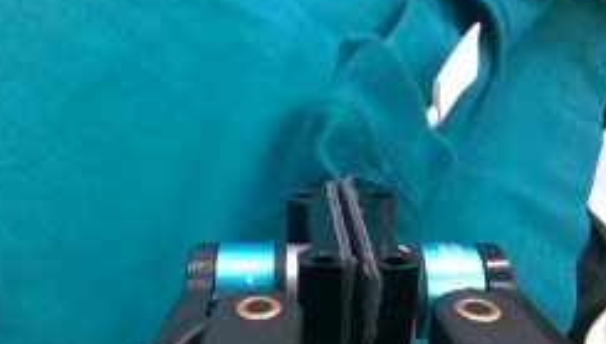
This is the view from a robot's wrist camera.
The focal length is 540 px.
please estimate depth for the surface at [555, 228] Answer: 18.6cm or so.
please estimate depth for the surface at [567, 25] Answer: 26.8cm or so.
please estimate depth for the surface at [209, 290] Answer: 8.6cm or so.
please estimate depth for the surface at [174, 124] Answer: 15.6cm or so.
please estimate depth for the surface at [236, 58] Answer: 17.9cm or so.
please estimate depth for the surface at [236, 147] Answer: 16.0cm or so.
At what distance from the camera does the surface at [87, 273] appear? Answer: It's 12.1cm away.
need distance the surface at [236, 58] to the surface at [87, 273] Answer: Around 8.8cm, point to point.
